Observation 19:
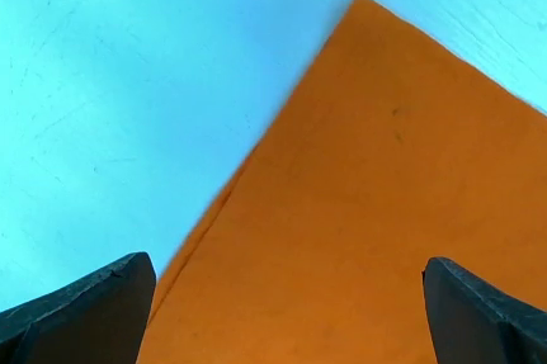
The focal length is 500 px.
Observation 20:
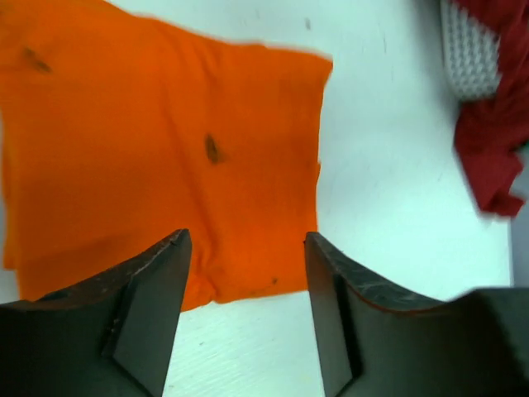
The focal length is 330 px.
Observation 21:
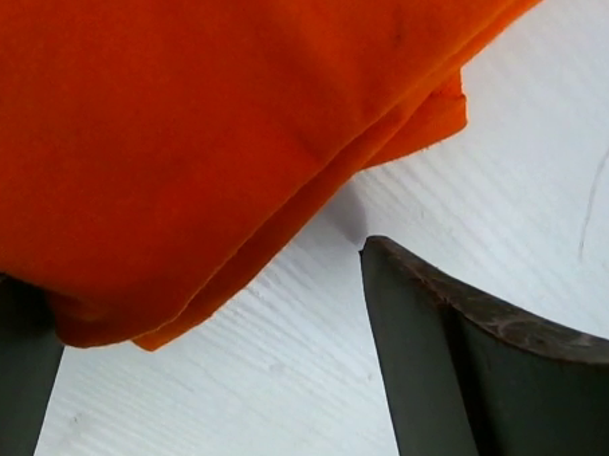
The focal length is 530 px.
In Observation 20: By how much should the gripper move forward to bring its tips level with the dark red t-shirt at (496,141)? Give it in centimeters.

24.6 cm

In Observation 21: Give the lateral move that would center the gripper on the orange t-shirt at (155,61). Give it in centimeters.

1.3 cm to the left

